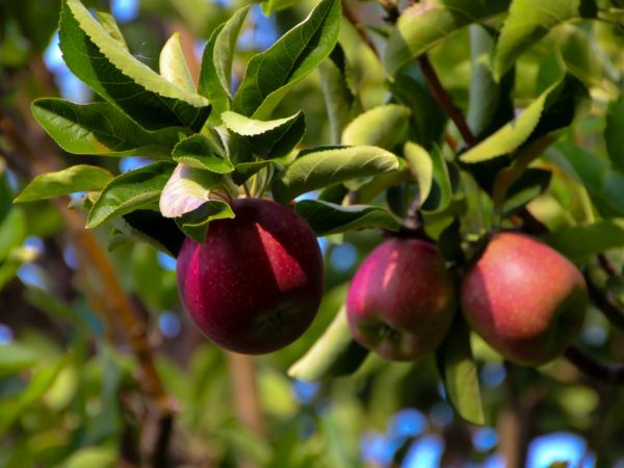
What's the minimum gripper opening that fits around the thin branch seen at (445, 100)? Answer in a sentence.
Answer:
The physical width of the thin branch seen at (445, 100) comes out to 0.006 m.
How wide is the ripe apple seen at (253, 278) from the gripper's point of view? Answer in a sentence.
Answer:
To fit around the ripe apple seen at (253, 278), the fingers should spread 0.071 m.
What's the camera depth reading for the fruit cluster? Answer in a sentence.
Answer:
From the viewpoint of this photo, the fruit cluster is 0.887 m away.
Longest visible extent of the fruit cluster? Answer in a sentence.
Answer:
The actual length of the fruit cluster is close to 0.211 m.
